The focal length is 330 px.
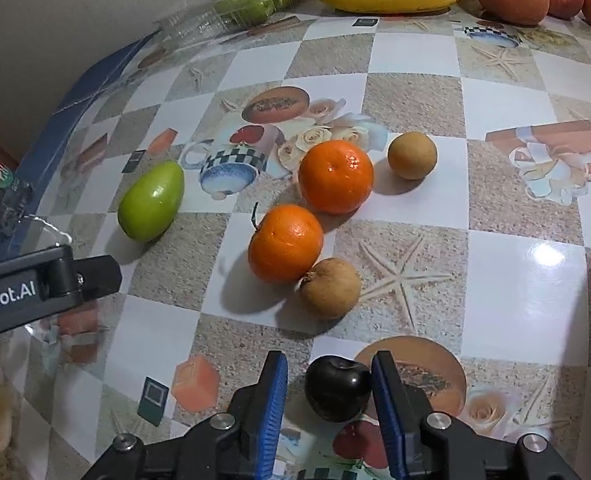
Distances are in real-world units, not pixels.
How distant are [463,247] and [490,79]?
0.138 metres

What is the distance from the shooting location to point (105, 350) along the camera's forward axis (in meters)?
0.181

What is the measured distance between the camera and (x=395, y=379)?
3.64 inches

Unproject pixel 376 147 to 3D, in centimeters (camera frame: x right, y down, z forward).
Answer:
(4.6, -5.4, 17.9)

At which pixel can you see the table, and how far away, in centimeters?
(529, 273), 12.3 centimeters

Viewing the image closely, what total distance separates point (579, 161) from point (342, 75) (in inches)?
6.82

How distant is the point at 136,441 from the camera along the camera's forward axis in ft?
0.209

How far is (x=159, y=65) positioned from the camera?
34.7 centimetres

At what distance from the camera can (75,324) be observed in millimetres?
203

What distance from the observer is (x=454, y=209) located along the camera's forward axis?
0.149m

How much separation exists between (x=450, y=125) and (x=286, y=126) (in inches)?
4.18

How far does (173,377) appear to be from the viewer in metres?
0.156

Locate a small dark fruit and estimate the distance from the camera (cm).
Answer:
[337, 388], 10.9 cm

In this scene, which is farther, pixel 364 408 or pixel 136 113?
pixel 136 113

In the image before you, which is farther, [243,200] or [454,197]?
[243,200]

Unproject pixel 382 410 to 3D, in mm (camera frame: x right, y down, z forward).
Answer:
(26, 52, 87)

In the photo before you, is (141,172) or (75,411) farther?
(141,172)

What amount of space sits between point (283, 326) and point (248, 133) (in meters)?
0.139

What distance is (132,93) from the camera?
1.067 feet
